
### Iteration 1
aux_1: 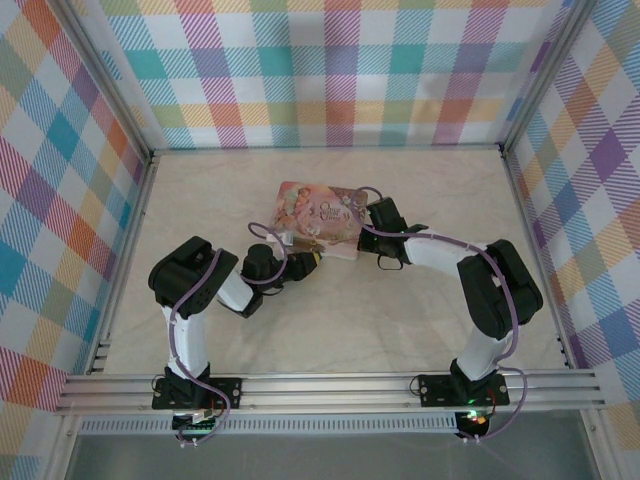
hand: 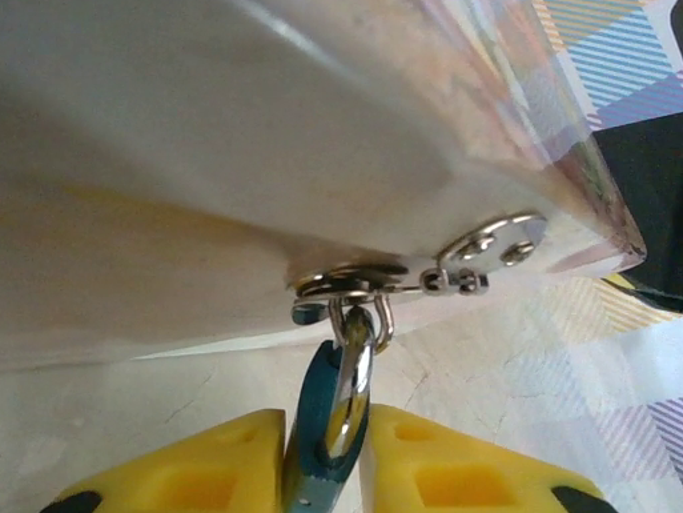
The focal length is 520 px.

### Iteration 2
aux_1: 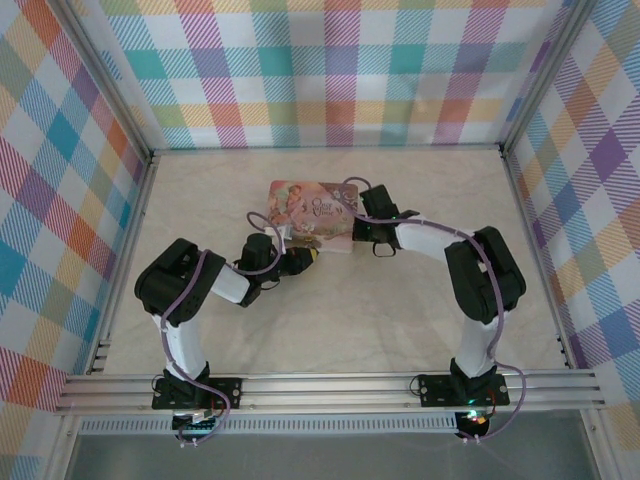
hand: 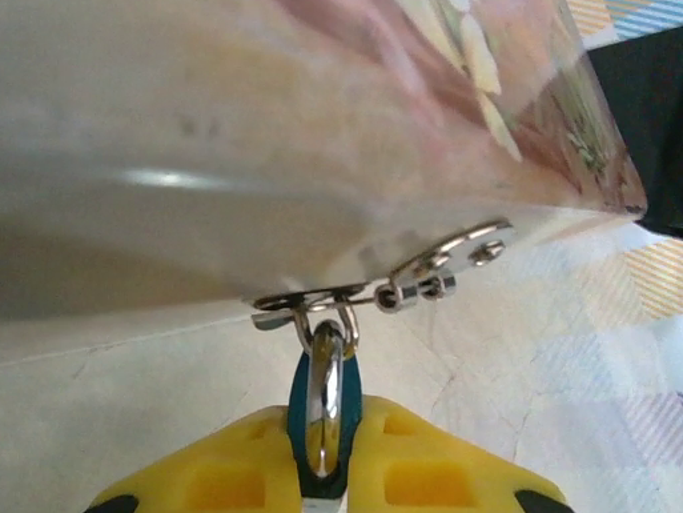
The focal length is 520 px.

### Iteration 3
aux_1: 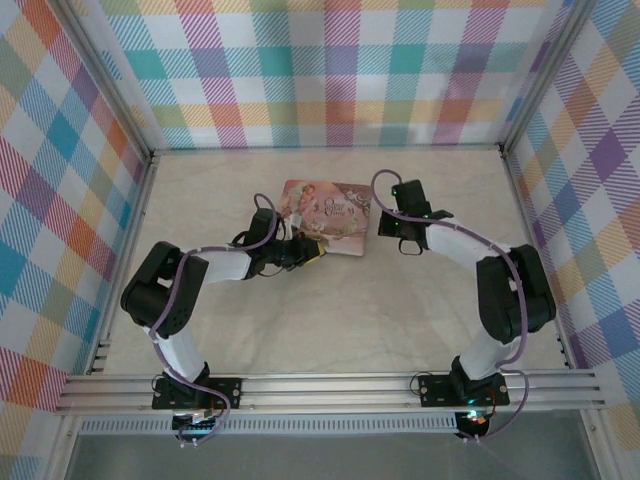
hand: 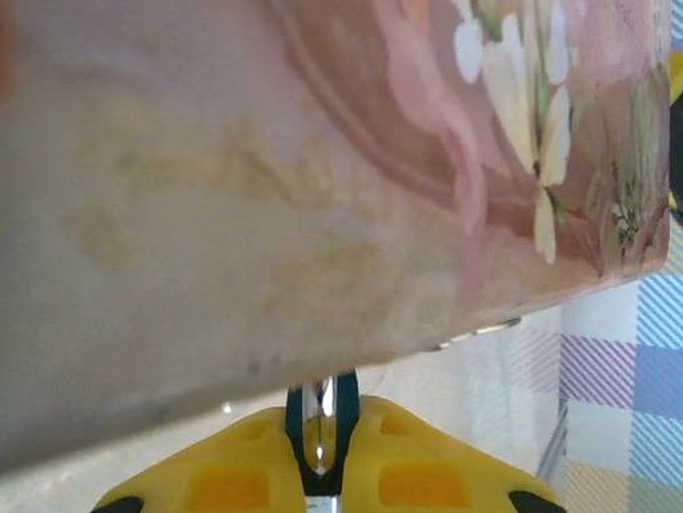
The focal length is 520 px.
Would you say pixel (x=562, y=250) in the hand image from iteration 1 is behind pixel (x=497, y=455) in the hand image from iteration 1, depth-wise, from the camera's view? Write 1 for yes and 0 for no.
1
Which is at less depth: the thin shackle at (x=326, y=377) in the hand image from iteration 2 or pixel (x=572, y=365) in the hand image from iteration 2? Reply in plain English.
The thin shackle at (x=326, y=377) in the hand image from iteration 2 is closer.
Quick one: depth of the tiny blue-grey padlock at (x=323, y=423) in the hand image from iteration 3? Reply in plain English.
Approximately 7.6 cm.
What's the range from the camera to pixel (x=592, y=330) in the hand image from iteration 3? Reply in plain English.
I'd say 67.2 cm.
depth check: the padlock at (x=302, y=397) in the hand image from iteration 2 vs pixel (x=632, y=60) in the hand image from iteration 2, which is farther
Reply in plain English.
I'd go with pixel (x=632, y=60) in the hand image from iteration 2.
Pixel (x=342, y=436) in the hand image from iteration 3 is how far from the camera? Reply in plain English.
It's 7.8 cm away.
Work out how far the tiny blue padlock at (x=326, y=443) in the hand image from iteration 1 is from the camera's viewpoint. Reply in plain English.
Looks like 7.9 cm.
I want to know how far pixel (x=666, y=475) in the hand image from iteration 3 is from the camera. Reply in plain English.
Pixel (x=666, y=475) in the hand image from iteration 3 sits about 66.0 cm away.
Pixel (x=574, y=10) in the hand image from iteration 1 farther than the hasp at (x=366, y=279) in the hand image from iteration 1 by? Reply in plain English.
Around 56.8 cm, I think.
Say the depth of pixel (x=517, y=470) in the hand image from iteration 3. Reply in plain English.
Depth: 7.0 cm.
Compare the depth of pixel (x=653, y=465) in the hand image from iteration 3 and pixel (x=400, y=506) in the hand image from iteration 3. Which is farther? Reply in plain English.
pixel (x=653, y=465) in the hand image from iteration 3
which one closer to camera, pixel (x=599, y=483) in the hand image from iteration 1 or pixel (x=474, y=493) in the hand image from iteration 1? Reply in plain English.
Pixel (x=474, y=493) in the hand image from iteration 1.
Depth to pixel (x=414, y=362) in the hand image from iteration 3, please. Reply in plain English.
Depth: 27.2 cm.
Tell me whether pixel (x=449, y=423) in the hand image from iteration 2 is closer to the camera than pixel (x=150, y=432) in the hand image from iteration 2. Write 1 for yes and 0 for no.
0
